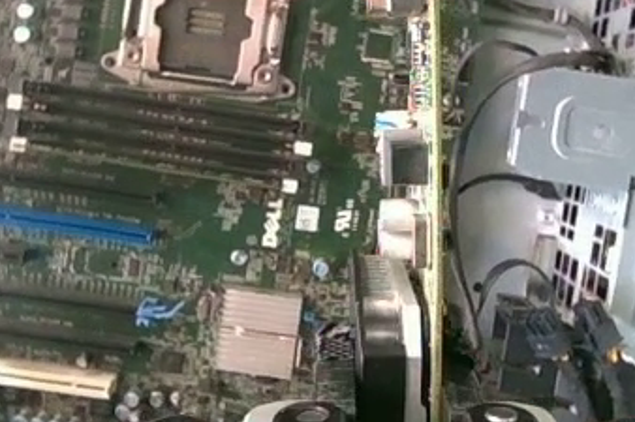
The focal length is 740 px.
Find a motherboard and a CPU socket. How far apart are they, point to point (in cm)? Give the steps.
Motherboard: pixel (149, 77), depth ≈ 38.9 cm
CPU socket: pixel (203, 15), depth ≈ 38.9 cm
Gap in the image plane ≈ 4.3 cm
Depth gap = 38.9 - 38.9 = 0.0 cm
Total distance = √(gap in the image plane² + depth gap²) = √(4.3² + 0.0²) = 4.3 cm
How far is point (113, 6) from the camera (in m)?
0.39
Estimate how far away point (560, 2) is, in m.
0.41
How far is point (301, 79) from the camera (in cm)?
39.4
